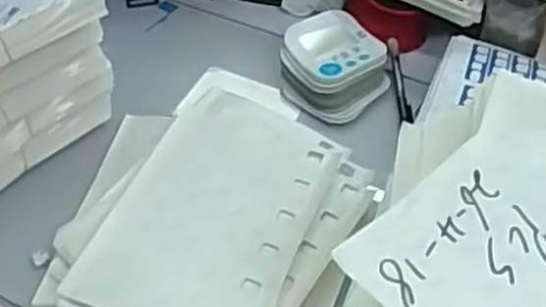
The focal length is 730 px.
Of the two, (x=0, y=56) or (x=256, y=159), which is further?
(x=256, y=159)

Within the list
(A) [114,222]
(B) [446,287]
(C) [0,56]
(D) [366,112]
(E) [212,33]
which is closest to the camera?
(B) [446,287]

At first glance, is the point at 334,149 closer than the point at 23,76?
No

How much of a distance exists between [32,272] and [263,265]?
204 millimetres

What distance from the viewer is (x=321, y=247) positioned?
0.634 meters

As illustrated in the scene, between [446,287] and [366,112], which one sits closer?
[446,287]

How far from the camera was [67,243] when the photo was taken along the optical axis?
2.099 feet

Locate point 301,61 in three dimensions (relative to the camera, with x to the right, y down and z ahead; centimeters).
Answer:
(3.1, -9.8, 75.9)

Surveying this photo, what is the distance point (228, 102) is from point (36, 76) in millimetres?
182

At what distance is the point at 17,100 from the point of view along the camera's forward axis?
63.6 cm

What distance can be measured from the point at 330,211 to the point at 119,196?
0.187 meters

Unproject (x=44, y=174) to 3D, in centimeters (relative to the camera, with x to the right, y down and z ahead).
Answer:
(-21.8, 1.8, 70.3)

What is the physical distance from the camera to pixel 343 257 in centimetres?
47.0

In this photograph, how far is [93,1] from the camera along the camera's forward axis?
62.6cm

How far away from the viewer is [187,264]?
615 mm

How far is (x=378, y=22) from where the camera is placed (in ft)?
2.647

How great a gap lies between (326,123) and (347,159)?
78 mm

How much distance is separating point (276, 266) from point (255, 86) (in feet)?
0.793

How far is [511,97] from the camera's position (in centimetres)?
55.0

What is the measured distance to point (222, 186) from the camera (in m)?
0.661

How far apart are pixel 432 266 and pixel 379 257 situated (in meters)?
0.033

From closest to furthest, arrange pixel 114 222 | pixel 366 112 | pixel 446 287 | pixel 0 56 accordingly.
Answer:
pixel 446 287 < pixel 0 56 < pixel 114 222 < pixel 366 112

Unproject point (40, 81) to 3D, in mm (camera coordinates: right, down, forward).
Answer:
(-205, -64, 642)
